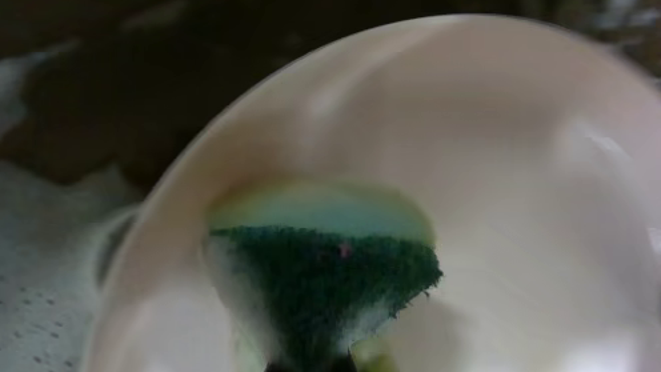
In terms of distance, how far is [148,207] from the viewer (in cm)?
10.6

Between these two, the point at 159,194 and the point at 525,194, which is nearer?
the point at 159,194

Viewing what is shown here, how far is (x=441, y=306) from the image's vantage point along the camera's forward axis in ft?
0.413

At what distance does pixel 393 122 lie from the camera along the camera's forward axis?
0.119m

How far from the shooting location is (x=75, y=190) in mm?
101

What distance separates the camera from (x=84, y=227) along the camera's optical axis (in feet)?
0.335

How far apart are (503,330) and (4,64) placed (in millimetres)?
151

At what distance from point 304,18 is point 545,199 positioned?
0.091 m

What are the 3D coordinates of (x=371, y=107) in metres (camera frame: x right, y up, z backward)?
(0.011, 0.021, -0.116)

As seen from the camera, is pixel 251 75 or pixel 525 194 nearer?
pixel 251 75

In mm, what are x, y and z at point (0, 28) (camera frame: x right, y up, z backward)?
(-74, 35, -95)

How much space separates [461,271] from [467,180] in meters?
0.027

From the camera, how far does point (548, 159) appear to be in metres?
0.136

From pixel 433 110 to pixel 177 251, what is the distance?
0.078 metres

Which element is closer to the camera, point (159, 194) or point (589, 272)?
point (159, 194)

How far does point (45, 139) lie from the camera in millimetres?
99

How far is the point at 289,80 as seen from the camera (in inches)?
4.40

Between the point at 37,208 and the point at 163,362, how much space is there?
0.048 metres

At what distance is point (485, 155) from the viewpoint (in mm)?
130

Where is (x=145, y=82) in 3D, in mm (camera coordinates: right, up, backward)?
(-45, 25, -105)

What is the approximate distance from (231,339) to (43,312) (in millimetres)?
46
